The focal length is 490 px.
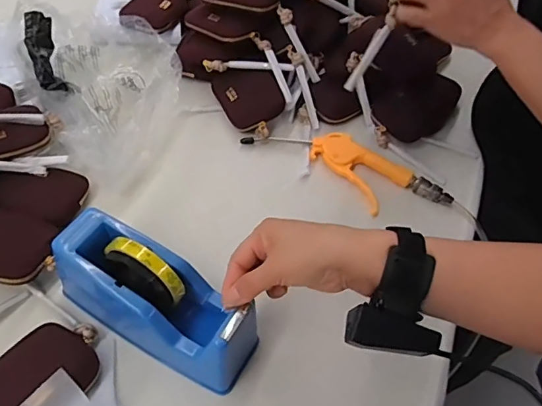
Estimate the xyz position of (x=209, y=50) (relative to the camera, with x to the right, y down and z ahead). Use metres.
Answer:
(-0.091, -0.225, 0.711)

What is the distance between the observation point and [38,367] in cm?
42.7

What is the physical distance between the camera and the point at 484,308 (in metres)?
0.373

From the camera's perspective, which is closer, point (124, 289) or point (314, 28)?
point (124, 289)

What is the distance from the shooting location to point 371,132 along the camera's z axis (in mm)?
700

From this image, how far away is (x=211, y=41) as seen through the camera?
2.358 ft

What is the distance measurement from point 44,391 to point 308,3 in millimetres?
596

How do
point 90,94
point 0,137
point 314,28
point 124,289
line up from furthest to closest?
1. point 314,28
2. point 90,94
3. point 0,137
4. point 124,289

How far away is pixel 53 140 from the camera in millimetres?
612

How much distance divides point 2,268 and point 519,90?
1.829ft

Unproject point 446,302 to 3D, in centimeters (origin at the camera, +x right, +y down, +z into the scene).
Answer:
(13.8, 7.8, 38.7)

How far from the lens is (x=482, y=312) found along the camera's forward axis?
37.6 centimetres

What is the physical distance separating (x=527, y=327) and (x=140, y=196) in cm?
45.3

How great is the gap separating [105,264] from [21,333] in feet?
0.420

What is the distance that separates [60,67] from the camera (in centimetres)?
68.4

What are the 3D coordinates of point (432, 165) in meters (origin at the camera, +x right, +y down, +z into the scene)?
(0.223, -0.053, 0.677)

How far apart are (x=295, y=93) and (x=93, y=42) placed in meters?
0.324

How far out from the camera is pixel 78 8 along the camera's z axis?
119.6 cm

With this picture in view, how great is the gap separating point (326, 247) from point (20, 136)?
0.414m

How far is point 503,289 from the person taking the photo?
358 millimetres

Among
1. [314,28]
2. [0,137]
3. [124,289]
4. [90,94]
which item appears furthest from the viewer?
[314,28]

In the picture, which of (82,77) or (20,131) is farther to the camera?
(82,77)
